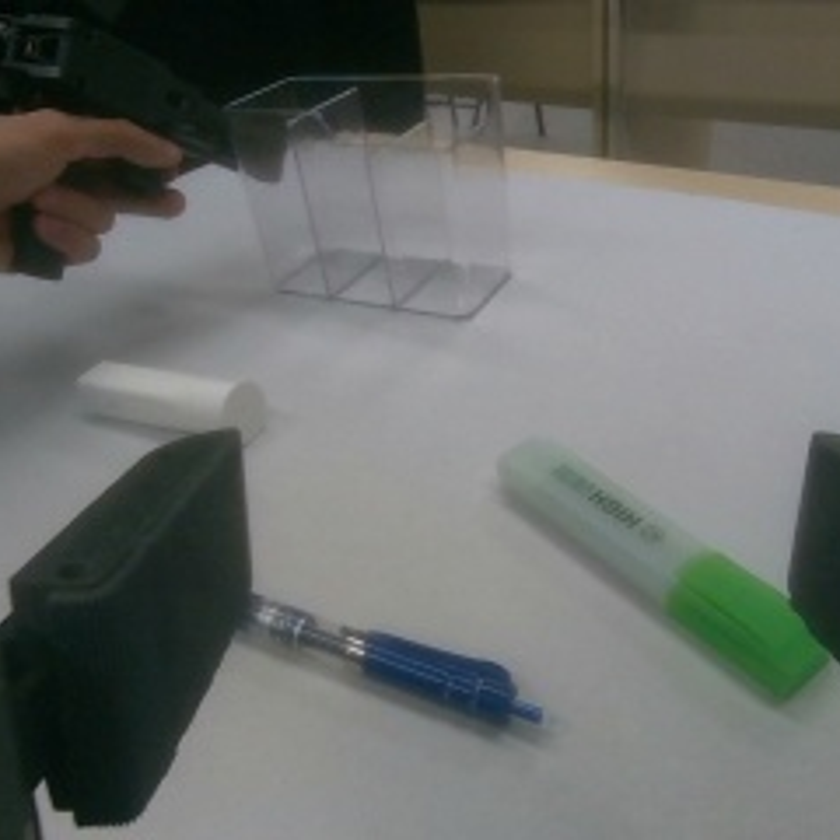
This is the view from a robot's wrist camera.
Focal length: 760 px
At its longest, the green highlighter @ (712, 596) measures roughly 116 millimetres.
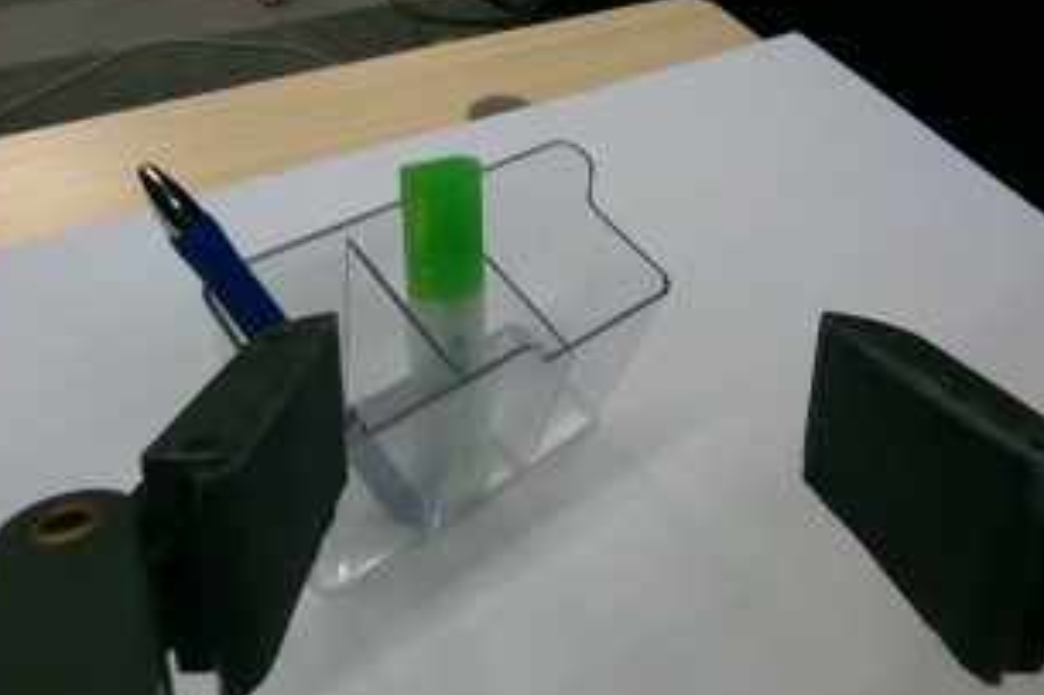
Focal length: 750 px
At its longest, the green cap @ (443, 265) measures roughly 41 millimetres.
